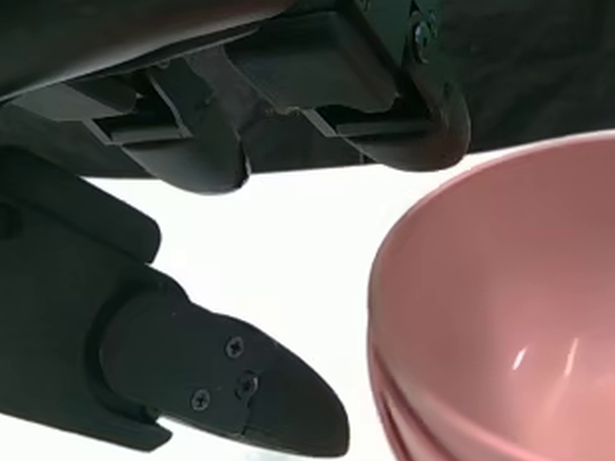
the surface at <248, 291> observed depth: 36.6 centimeters
farthest of the surface at <614, 16> and the surface at <614, 424>: the surface at <614, 16>
d(the surface at <614, 424>, the surface at <614, 16>): 62.6 centimeters
depth at the surface at <584, 388>: 20.1 centimeters
the surface at <271, 365> distance from lens: 12.8 centimeters
